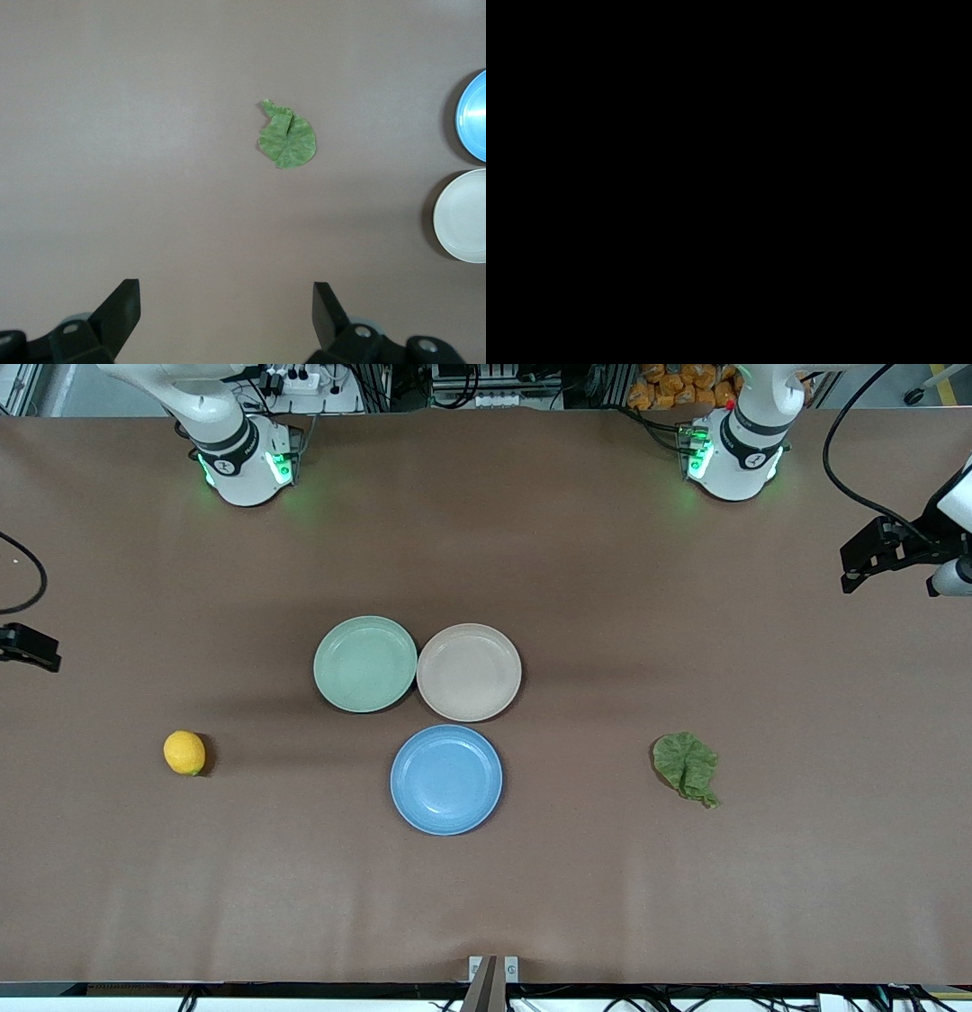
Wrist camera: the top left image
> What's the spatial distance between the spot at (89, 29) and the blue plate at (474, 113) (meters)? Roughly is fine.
about 0.80 meters
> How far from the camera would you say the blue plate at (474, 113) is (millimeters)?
about 591 millimeters
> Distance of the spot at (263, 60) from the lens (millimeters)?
about 594 millimeters
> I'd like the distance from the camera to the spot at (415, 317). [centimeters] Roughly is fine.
about 65 centimeters
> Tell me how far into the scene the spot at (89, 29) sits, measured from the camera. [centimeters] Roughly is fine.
about 59 centimeters
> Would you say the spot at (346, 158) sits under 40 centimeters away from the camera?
nope
